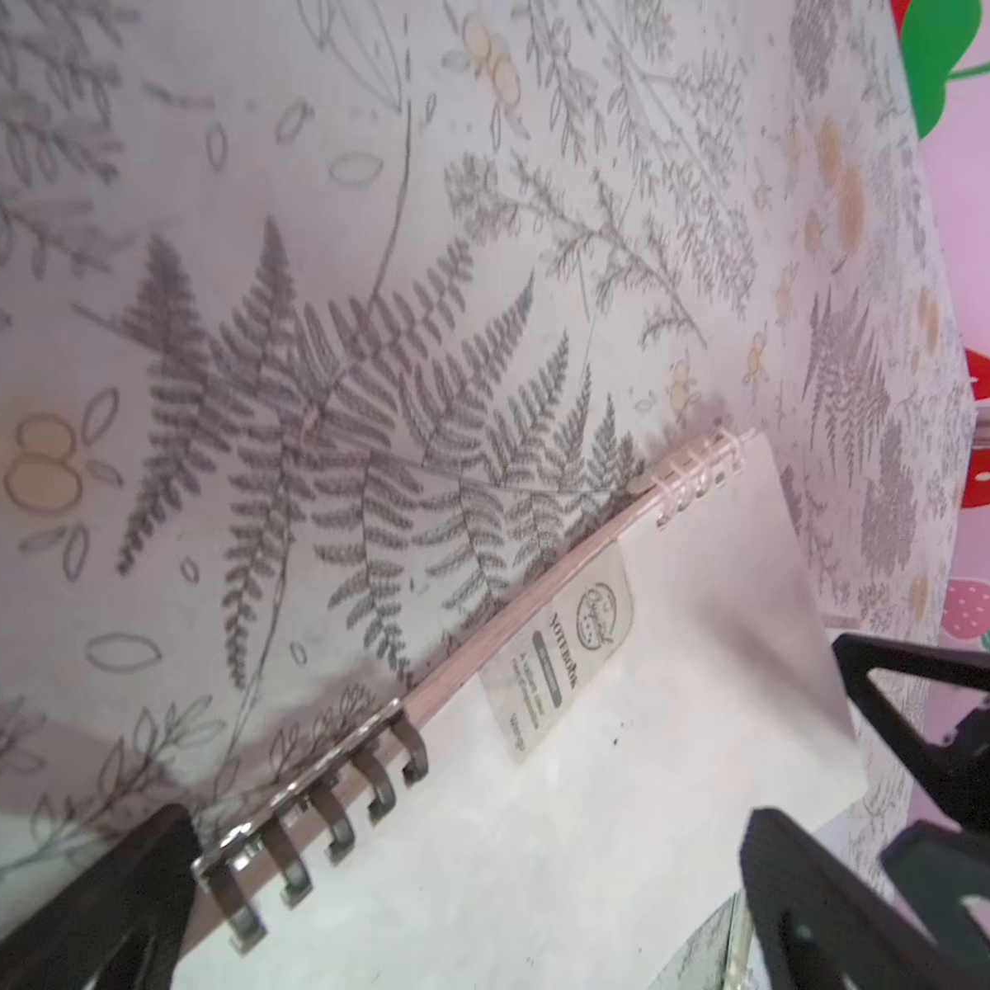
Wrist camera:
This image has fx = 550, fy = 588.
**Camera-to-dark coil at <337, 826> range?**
0.113 metres

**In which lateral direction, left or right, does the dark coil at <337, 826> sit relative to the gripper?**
left

